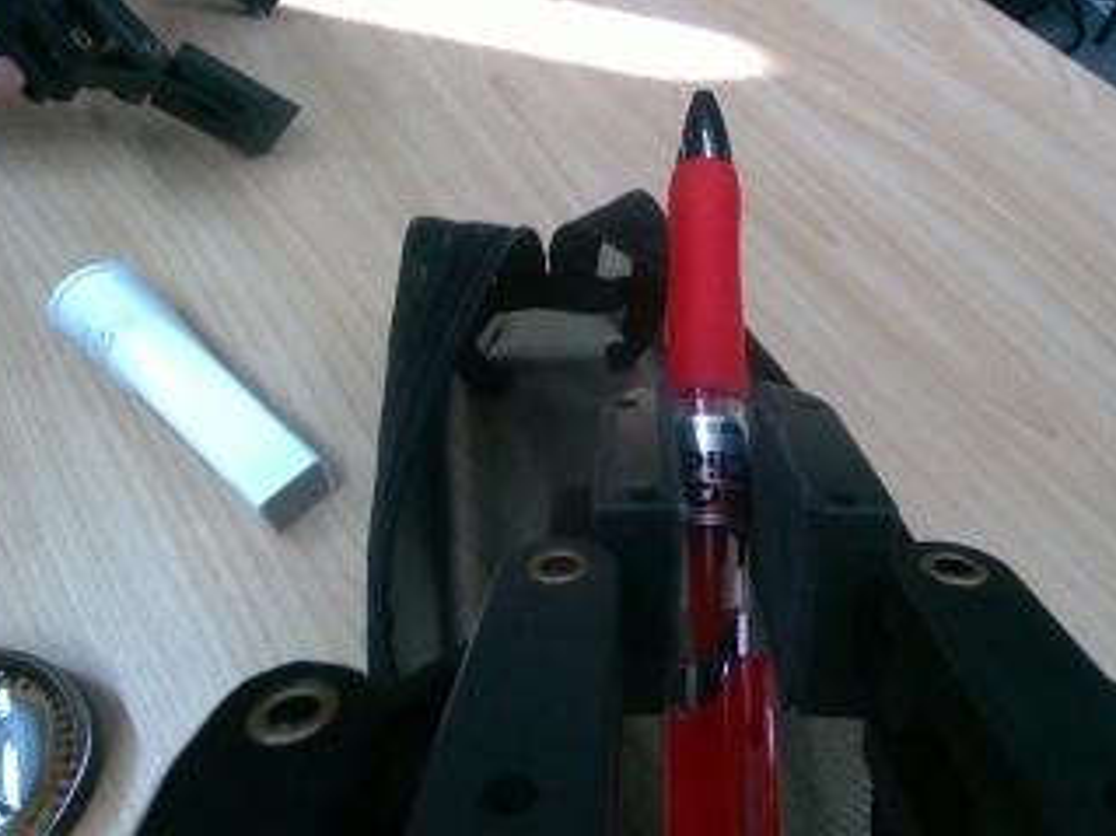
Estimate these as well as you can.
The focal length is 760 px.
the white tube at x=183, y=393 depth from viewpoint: 19.3 centimeters
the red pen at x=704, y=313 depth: 12.7 centimeters
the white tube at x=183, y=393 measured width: 2.0 centimeters
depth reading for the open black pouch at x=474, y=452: 21.4 centimeters
